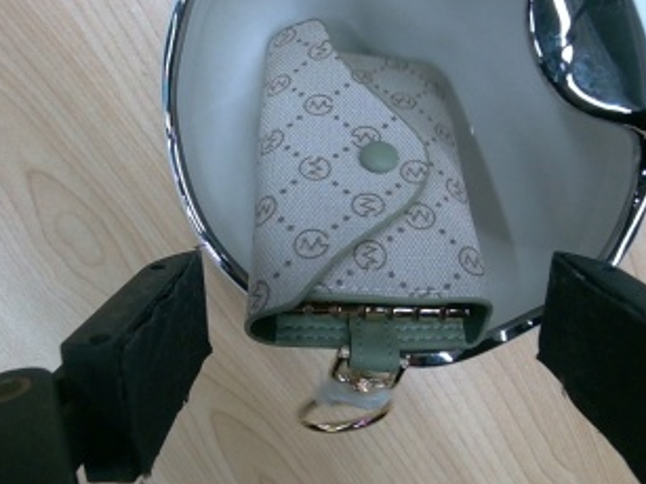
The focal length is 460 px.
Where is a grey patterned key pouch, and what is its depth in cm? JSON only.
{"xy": [369, 270], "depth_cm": 11.3}
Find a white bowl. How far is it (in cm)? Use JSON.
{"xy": [554, 64], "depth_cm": 9.2}
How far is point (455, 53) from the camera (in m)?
0.156
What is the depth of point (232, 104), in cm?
14.9
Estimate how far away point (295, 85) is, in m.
0.140
